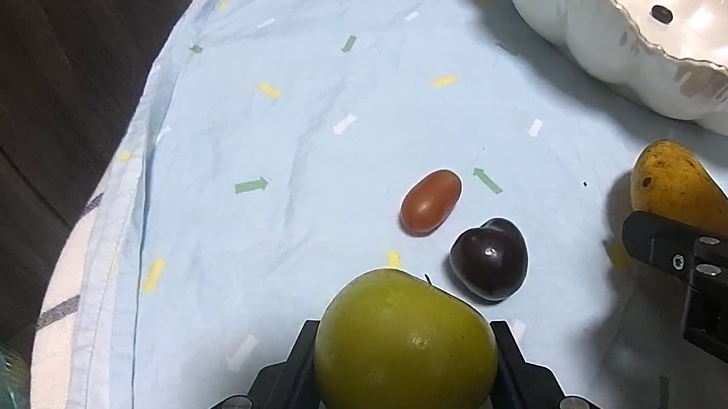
The move from the oval reddish-brown fruit at (433, 198) to the green apple at (403, 355) in camera left/right, up/down and forward/back is 0.4 inches to the left, 1.5 inches down and 2.8 inches back.
the depth move for the light blue cloth at (334, 71) to reach the green apple, relative to the camera, is closer
